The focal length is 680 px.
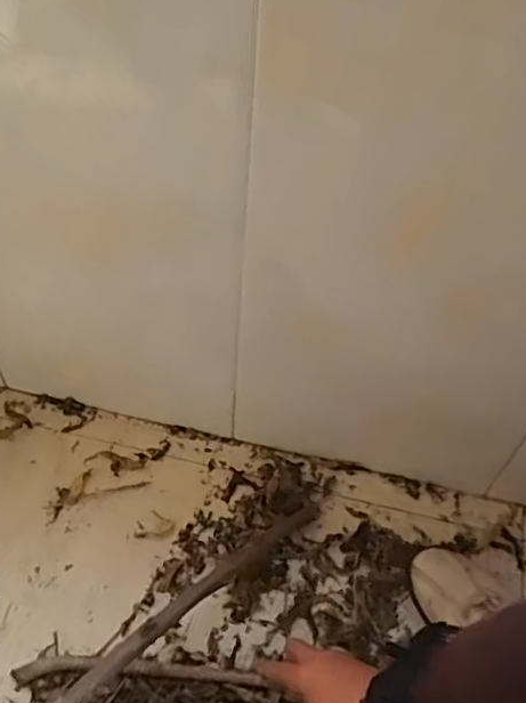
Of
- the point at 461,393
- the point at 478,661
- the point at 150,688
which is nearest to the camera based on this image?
the point at 478,661

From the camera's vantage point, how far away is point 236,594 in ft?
2.305

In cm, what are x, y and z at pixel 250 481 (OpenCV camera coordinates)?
(-1.5, 15.3, 79.4)

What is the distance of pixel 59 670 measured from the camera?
629 mm

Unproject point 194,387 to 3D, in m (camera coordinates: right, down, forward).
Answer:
(-0.080, 0.043, 0.789)

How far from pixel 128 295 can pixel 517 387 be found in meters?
0.393

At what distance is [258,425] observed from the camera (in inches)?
31.85

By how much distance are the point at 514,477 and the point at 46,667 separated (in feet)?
1.775

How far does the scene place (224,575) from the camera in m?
0.642

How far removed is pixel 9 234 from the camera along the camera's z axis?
684 millimetres

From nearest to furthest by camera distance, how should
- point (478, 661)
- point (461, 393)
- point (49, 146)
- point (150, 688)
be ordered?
point (478, 661) < point (150, 688) < point (461, 393) < point (49, 146)

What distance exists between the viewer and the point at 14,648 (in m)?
0.650

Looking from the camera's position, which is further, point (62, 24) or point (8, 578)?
point (62, 24)

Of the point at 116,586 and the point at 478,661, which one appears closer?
the point at 478,661

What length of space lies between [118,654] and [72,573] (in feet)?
0.585

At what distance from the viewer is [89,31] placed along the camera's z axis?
1423mm

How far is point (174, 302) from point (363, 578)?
358mm

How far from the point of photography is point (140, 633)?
1.870 feet

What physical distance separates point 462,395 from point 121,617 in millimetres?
414

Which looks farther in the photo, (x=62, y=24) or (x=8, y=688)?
(x=62, y=24)

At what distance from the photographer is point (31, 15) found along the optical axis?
1.440 m

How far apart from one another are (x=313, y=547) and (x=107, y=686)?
29.1 centimetres

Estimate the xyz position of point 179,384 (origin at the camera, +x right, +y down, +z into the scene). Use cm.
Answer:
(-9.8, 3.9, 79.1)
